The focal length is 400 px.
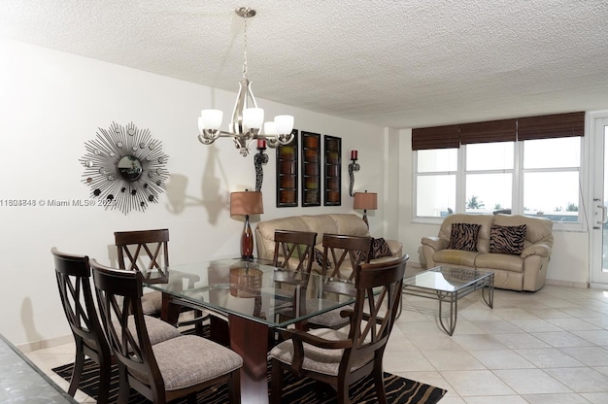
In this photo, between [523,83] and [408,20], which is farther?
[523,83]

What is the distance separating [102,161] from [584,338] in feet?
14.8

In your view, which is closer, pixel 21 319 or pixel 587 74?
pixel 21 319

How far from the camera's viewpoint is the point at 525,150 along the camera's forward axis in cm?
599

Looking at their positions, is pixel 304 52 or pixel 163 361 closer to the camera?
pixel 163 361

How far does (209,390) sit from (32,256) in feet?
5.91

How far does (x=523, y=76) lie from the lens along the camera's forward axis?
383cm

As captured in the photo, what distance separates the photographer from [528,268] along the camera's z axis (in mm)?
5020

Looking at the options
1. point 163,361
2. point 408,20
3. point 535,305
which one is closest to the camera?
point 163,361

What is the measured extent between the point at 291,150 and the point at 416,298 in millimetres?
2431

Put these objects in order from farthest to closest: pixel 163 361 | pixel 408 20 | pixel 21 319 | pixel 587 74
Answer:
pixel 587 74, pixel 21 319, pixel 408 20, pixel 163 361

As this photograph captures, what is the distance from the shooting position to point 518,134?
19.5ft

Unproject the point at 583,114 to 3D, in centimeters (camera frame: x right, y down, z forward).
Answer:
(377, -119, 548)

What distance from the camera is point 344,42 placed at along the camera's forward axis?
3.00 metres

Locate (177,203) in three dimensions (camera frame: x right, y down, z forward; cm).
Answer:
(-127, 1, 404)

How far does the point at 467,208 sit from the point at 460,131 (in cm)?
124

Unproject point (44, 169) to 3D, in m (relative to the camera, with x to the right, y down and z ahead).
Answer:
(-2.05, -0.26, 3.19)

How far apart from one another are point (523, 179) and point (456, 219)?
1.13m

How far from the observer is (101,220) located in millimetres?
3518

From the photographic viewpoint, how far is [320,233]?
509 centimetres

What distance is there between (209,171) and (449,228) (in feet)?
12.4

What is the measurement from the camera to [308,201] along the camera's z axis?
557 centimetres

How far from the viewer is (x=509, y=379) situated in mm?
2789
